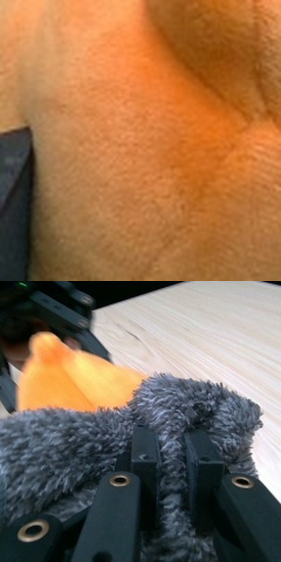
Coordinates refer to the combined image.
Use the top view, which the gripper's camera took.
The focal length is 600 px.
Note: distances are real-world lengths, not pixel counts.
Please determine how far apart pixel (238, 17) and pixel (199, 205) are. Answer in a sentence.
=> The distance of pixel (238, 17) from pixel (199, 205) is about 2.5 centimetres.
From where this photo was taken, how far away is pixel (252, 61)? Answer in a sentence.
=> From the lens, pixel (252, 61) is about 7.7 centimetres away.
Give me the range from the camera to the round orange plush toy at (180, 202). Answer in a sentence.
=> Relative to the camera, the round orange plush toy at (180, 202) sits at a depth of 7.9 centimetres.
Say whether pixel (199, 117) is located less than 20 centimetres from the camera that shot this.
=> yes
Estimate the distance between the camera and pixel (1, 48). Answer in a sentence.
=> The camera is separated from pixel (1, 48) by 9.7 centimetres.
